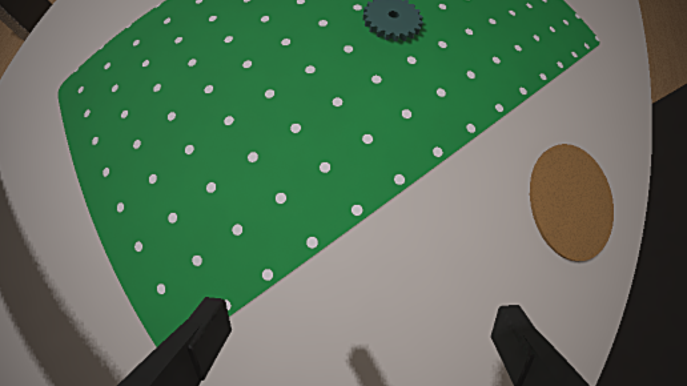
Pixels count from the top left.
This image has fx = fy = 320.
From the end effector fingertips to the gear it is twenty-two centimetres.
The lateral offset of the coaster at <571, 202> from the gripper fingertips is sixteen centimetres to the right.
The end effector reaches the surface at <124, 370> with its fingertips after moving seventeen centimetres to the left, ten centimetres down and four centimetres forward.
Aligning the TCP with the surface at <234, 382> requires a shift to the left.
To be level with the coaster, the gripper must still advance twelve centimetres.
